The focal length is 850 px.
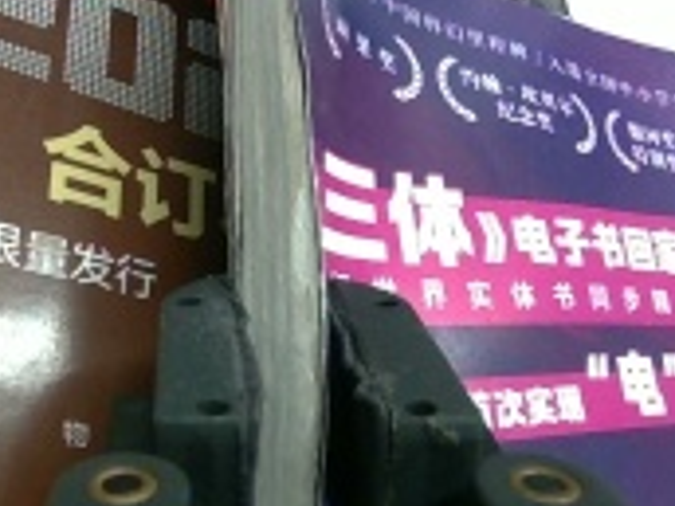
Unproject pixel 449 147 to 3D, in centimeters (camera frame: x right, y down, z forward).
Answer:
(1.9, -1.8, 15.3)

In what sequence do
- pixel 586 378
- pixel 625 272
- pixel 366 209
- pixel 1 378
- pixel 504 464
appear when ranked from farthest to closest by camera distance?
pixel 625 272 → pixel 586 378 → pixel 366 209 → pixel 1 378 → pixel 504 464

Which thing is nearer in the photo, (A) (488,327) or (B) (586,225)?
(A) (488,327)

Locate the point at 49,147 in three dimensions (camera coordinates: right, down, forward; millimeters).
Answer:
(-40, -15, 114)

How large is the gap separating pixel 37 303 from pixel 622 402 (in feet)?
0.343

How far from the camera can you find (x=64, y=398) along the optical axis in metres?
0.102

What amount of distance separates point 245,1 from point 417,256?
0.048 meters

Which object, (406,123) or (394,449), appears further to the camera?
(406,123)

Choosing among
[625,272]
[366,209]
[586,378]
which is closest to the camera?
[366,209]

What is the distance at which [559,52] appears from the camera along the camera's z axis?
185 mm

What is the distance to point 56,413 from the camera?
10.0 cm

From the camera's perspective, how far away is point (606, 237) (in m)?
0.174

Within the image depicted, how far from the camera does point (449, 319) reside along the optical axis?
0.132 meters

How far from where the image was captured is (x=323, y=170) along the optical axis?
125 mm

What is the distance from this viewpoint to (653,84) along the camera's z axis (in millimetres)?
199

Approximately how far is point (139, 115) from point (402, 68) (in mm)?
50

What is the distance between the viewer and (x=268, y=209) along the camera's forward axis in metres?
0.099

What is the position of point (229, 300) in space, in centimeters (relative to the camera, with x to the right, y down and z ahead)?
(-1.3, 0.5, 9.8)

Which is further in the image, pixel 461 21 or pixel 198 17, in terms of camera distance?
pixel 461 21

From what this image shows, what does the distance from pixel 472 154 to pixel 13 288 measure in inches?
3.40

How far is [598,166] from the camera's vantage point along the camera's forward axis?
18.0 cm

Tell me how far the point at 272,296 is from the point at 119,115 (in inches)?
1.76

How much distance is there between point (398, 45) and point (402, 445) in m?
0.096
